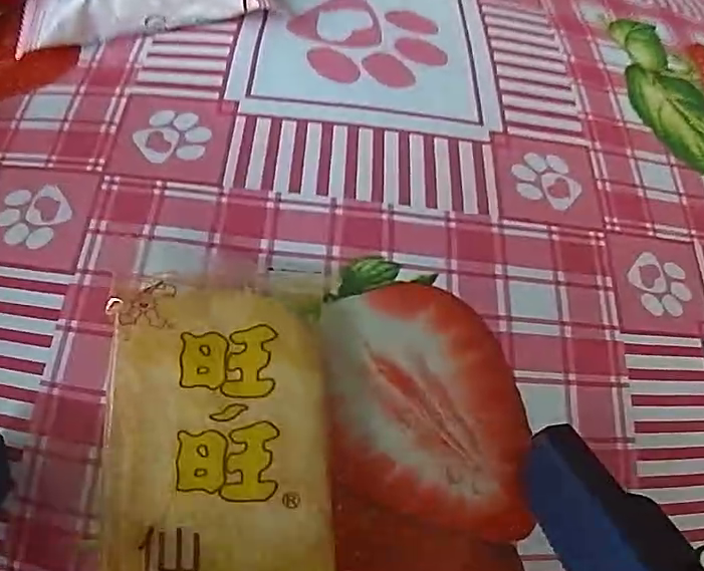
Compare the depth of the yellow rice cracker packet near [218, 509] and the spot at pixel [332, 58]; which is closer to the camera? The yellow rice cracker packet near [218, 509], it seems.
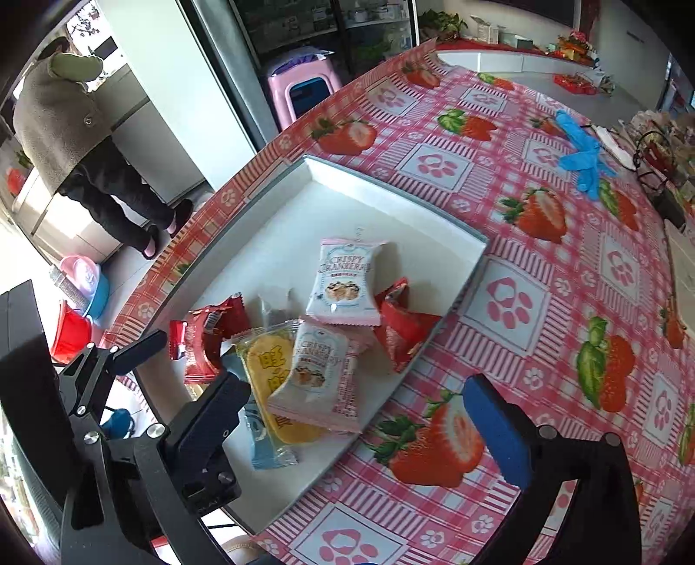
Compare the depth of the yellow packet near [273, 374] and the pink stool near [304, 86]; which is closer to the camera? The yellow packet, it seems.
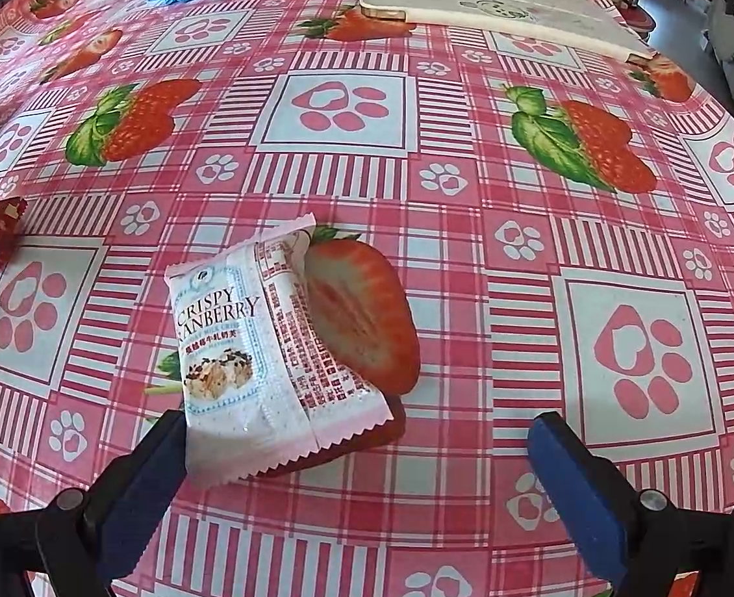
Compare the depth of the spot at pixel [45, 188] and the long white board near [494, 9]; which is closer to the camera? The spot at pixel [45, 188], it seems.
